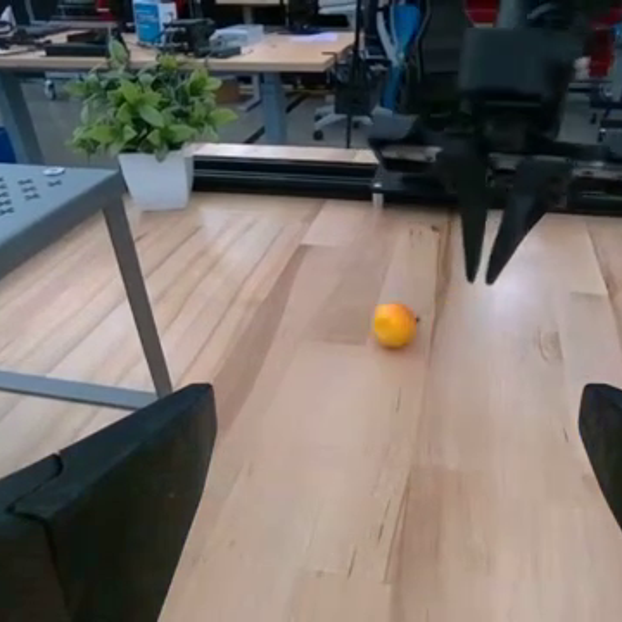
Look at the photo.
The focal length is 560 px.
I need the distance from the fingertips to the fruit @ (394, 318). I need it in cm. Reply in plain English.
29.2 cm in a straight line.
